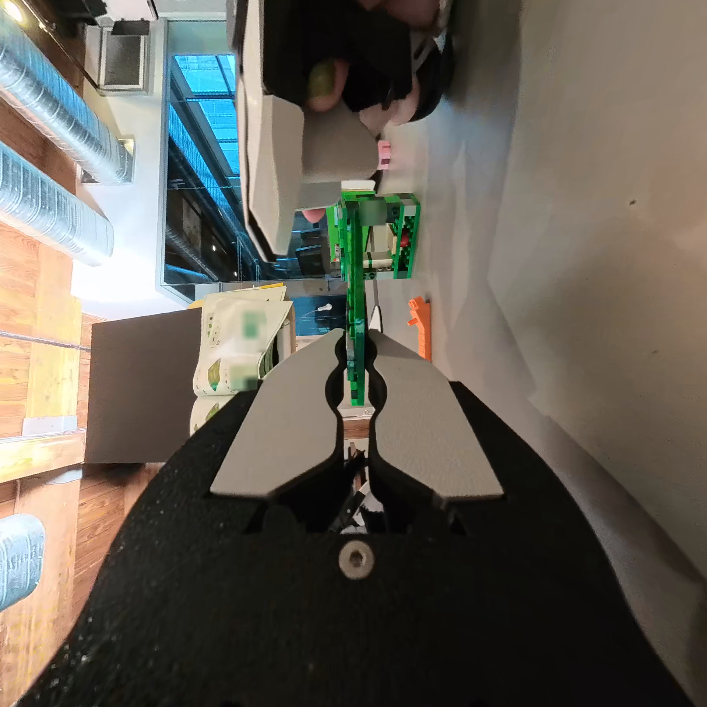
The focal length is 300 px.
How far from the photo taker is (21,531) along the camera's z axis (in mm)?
1660

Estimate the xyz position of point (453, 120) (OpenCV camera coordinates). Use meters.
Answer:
(0.056, -0.130, 0.166)

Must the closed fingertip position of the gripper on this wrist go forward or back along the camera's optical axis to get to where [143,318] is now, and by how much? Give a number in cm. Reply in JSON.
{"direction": "forward", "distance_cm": 45.4}

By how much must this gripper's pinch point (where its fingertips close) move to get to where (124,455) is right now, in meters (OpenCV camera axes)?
(-0.442, 0.205, 0.428)

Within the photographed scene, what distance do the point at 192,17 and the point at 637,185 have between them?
4.861 m

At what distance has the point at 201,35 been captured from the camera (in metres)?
3.211

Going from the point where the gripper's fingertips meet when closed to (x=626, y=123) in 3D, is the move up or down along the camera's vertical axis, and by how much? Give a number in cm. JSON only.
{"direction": "up", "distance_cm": 4.5}

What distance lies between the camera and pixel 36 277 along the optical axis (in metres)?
2.655

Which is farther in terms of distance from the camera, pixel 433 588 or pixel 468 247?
pixel 468 247

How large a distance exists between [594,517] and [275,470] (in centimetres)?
9.1

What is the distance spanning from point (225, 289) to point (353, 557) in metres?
4.358

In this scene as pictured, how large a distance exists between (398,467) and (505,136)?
0.434 ft

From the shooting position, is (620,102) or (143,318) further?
(143,318)

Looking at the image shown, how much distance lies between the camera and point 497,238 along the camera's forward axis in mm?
127

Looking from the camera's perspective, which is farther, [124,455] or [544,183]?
[124,455]

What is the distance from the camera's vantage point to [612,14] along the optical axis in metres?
0.072

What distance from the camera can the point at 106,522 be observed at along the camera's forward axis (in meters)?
3.251

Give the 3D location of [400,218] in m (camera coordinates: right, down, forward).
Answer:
(0.038, -0.108, 0.238)

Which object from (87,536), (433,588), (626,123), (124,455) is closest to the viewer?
(433,588)

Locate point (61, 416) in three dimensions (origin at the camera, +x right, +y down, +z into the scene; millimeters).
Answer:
(-2471, 535, 2511)

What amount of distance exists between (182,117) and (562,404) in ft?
17.464

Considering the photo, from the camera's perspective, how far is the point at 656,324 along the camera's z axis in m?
0.066

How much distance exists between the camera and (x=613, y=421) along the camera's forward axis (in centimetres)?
7.8

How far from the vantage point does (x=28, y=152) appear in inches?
103.43

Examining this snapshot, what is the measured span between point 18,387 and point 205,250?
3.012m

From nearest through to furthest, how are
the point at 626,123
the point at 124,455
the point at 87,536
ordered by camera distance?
the point at 626,123, the point at 124,455, the point at 87,536

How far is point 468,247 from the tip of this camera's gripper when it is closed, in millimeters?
76
